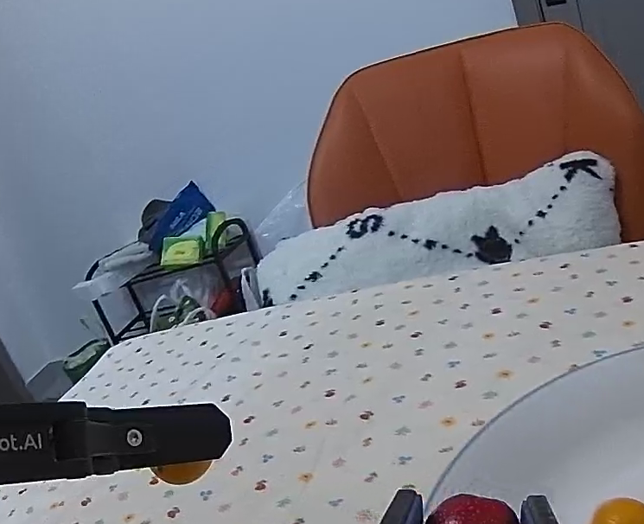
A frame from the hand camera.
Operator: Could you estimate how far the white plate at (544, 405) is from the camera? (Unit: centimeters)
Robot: around 24.8 centimeters
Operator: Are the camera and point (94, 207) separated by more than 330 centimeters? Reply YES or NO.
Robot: NO
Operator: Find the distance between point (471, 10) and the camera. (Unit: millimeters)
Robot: around 1669 millimeters
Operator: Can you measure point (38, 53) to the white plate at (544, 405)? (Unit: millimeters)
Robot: around 2473 millimeters
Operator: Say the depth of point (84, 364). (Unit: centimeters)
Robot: around 225.6 centimeters
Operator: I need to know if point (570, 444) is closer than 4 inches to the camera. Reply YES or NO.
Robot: NO
